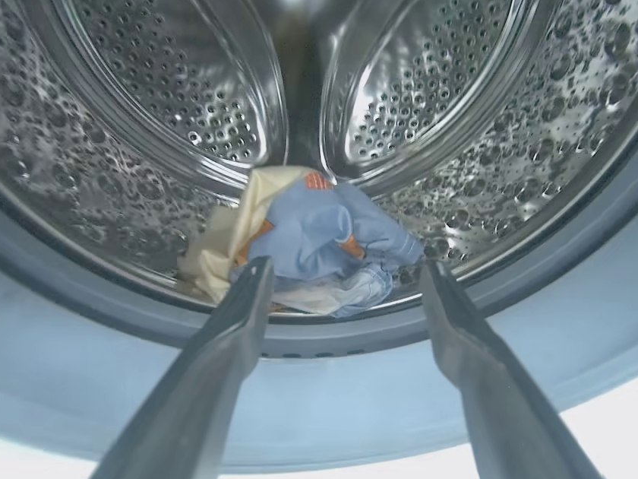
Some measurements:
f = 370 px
| farthest of the surface at column 607, row 273 and the surface at column 441, row 20 | The surface at column 441, row 20. |
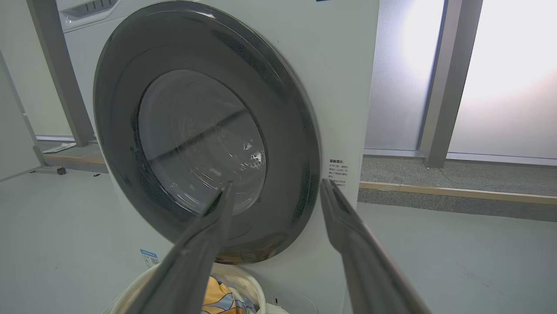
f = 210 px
| farthest of the surface at column 46, row 30 and the door @ column 200, row 135 | The surface at column 46, row 30. |
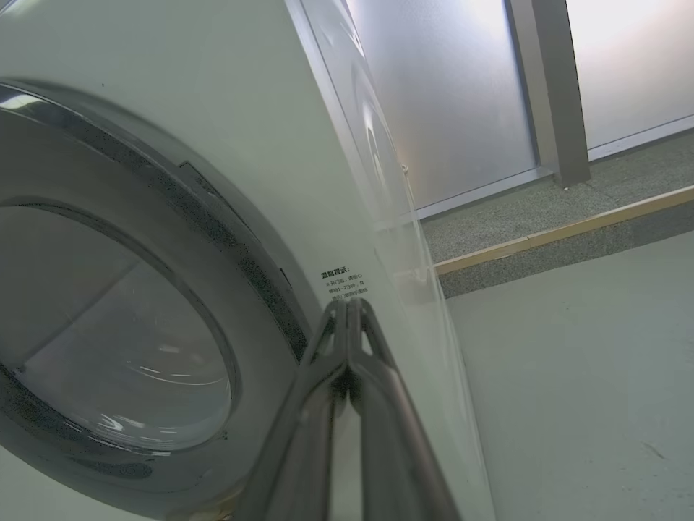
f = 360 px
| farthest of the surface at column 195, row 241 and the door @ column 90, row 310 | The door @ column 90, row 310. |
